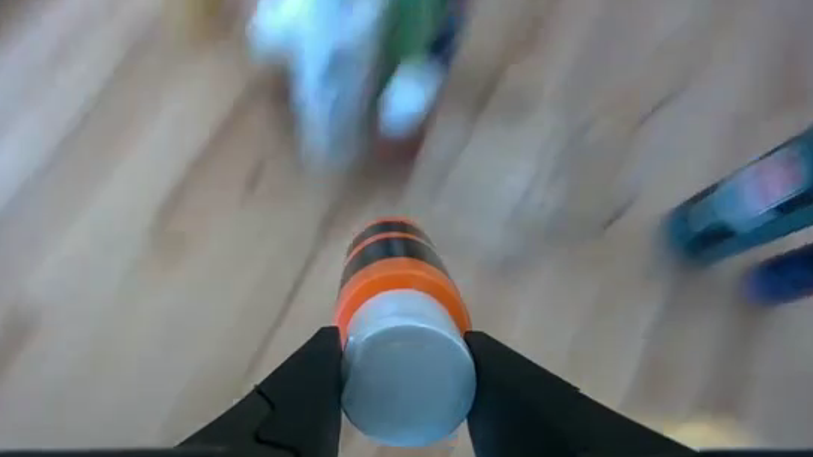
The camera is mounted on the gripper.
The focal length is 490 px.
Should a centred tool travel towards or away from the left side of the frame to grab the teal paint bottle at pixel (768, 200)?
Answer: away from
Keeping the small bottle at pixel (789, 278) visible while masking the orange-banded paint bottle at pixel (401, 306), from which side of the image should a card slide in: right or left?
Answer: left
A rangefinder aimed at the small bottle at pixel (789, 278) accidentally measured the orange-banded paint bottle at pixel (401, 306) instead. Is the resulting reading for the small bottle at pixel (789, 278) too high or too low?
Answer: too low
In a NumPy image array indexed as img[row, col] with row 0 at the top, is the row index of the teal paint bottle at pixel (768, 200) smaller than that of the orange-banded paint bottle at pixel (401, 306)?
Answer: yes
If a photographer sorted just the small bottle at pixel (789, 278) and the orange-banded paint bottle at pixel (401, 306) into near and far layers, would the orange-banded paint bottle at pixel (401, 306) go in the foreground or the background?
Answer: the foreground
Viewing this photo on a small screen that starts at the top and scrolls down, which of the teal paint bottle at pixel (768, 200) or the orange-banded paint bottle at pixel (401, 306) comes into view first?
Answer: the teal paint bottle
